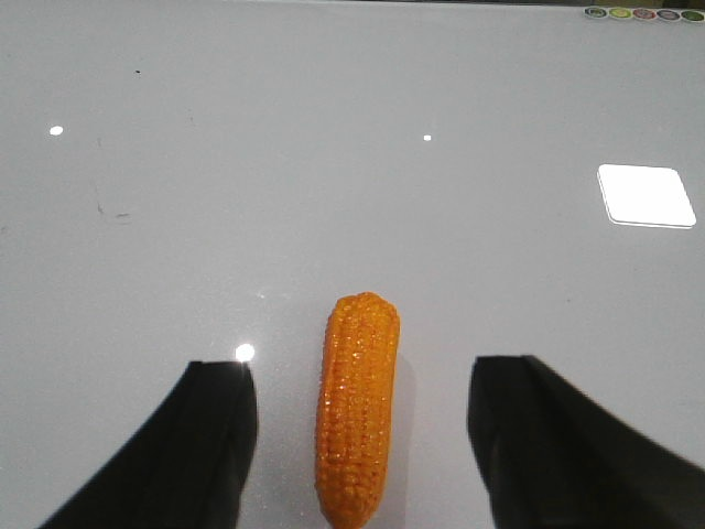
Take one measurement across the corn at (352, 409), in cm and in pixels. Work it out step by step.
True size ≈ 3.9 cm
Opposite edges: (319, 407), (390, 413)
Size in the image = √((390 − 319)² + (413 − 407)²) = 71 px
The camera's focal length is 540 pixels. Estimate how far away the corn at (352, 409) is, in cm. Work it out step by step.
Depth = focal length × true size / size in the image = 540 × 3.9 / 71 = 29.7 cm
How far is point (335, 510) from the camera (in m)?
0.269
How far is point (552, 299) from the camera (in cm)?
38.3
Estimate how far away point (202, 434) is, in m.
0.087
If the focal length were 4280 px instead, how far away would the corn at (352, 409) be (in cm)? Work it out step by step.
Depth = focal length × true size / size in the image = 4280 × 3.9 / 71 = 235.1 cm
